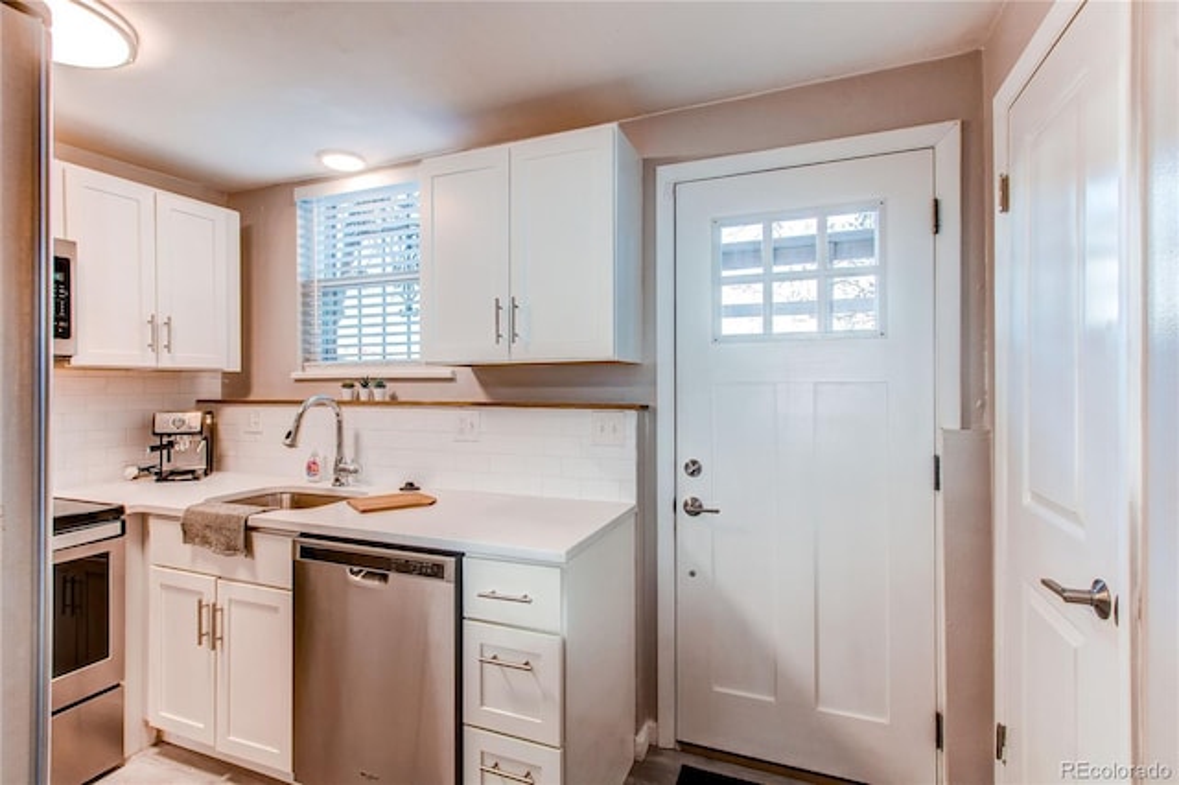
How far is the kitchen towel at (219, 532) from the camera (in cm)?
192.2
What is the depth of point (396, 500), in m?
2.039
